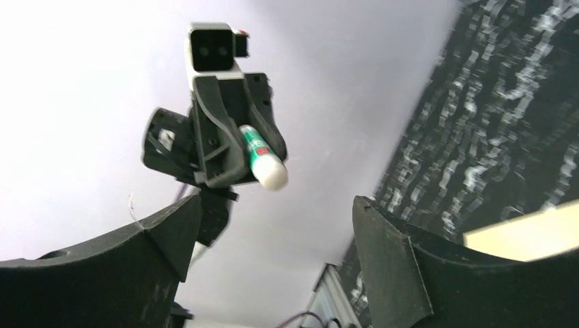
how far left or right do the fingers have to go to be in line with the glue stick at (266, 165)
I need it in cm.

left by 0.6 centimetres

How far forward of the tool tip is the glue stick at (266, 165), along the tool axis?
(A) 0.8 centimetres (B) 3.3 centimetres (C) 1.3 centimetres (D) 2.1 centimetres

(B)

